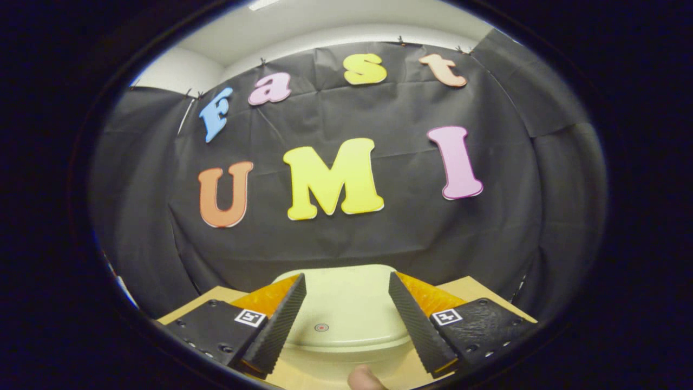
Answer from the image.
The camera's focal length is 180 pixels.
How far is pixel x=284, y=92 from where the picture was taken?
0.627 m
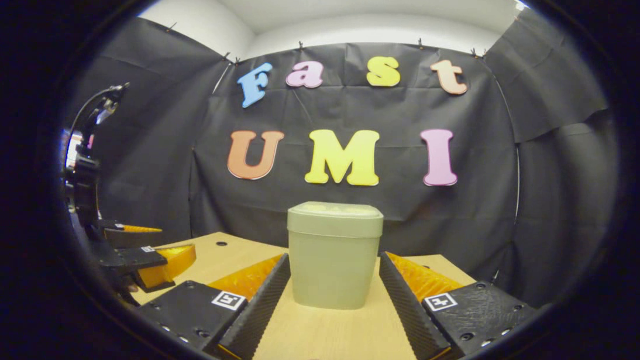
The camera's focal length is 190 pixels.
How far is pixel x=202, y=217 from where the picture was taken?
0.965 m
